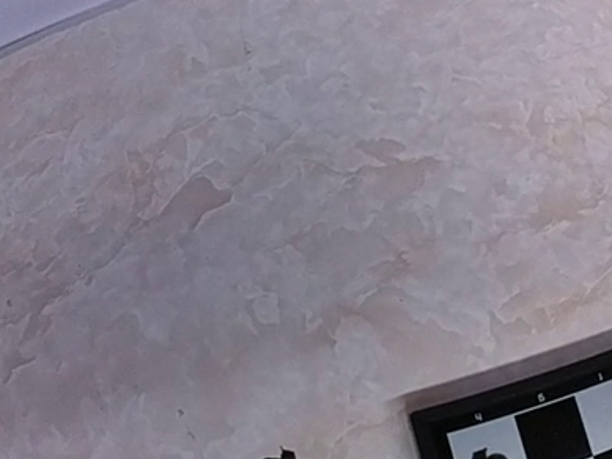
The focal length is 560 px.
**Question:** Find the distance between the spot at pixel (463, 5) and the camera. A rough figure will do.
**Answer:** 36 centimetres

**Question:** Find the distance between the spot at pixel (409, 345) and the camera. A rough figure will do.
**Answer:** 27 centimetres

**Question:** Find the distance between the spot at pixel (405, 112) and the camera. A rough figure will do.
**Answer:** 33 centimetres

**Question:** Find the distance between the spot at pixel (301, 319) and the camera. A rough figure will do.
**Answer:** 29 centimetres

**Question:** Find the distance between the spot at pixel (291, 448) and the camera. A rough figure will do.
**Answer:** 26 centimetres

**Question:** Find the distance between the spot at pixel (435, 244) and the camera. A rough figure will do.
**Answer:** 29 centimetres

